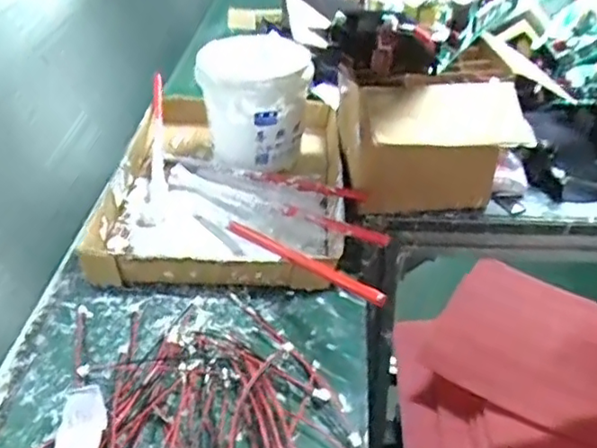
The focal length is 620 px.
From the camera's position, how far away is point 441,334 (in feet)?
3.46

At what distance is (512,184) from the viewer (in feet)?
2.11

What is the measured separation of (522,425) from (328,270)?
612 millimetres

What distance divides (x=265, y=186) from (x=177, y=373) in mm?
246

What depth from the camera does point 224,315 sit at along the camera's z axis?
0.52 meters

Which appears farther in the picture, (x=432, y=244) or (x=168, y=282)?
(x=432, y=244)

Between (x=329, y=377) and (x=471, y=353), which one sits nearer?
(x=329, y=377)

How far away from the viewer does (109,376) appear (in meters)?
0.47

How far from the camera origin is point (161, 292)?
21.55 inches

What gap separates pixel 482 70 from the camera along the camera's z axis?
1.815 ft

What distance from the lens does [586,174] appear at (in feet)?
2.19

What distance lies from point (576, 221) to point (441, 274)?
6.55 inches

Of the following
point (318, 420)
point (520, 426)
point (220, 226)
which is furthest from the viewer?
point (520, 426)

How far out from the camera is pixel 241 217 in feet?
2.06

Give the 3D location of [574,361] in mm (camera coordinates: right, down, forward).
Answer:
(462, 229, 1028)

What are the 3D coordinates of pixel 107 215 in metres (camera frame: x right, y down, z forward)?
(-0.192, -0.009, 0.617)

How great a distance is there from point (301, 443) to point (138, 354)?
151 millimetres

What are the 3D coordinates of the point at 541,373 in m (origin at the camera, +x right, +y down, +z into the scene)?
(0.405, 0.249, 1.023)

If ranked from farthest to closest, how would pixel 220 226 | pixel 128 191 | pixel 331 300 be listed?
pixel 128 191 > pixel 220 226 > pixel 331 300

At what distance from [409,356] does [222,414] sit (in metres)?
0.73

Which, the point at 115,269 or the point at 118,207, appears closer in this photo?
the point at 115,269

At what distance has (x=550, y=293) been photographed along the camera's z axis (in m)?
1.04

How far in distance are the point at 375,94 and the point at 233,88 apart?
163mm
